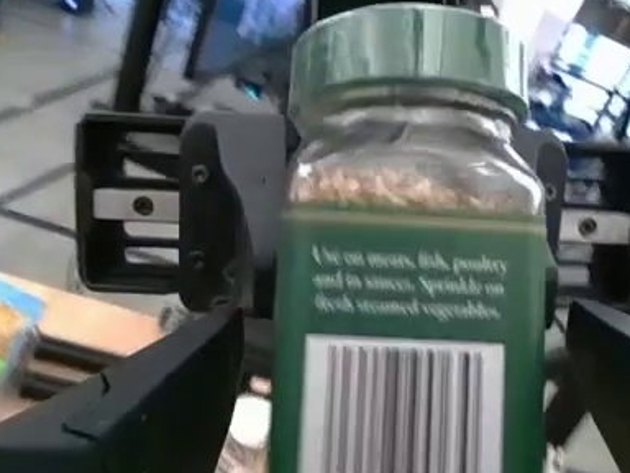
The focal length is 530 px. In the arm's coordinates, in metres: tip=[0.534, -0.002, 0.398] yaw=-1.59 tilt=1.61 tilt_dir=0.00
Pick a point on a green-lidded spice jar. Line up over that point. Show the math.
Green-lidded spice jar: pixel (402, 238)
Where the gripper would land: (402, 320)
Gap right in the image ≈ -0.011 m
Gap up in the image ≈ -0.022 m, after correcting for the viewing angle (in raw pixels, the point is above the landing spot)
Image right, in the arm's axes = (cos(yaw), sin(yaw)) = (cos(-1.59), sin(-1.59)) = (-0.019, -1.000)
Image up, in the arm's axes = (-sin(yaw), cos(yaw)) = (1.000, -0.019)
Move = gap right × image right + gap up × image up = -0.011 × (-0.019, -1.000) + (-0.022) × (1.000, -0.019) = (-0.022, 0.011) m
Target = tip + move = (0.534, -0.002) + (-0.022, 0.011) = (0.512, 0.009) m
Length of the move = √((-0.022)² + 0.011²) = 0.025 m
Lined up before the move (within 0.02 m)? 0.025 ≥ 0.02, so no
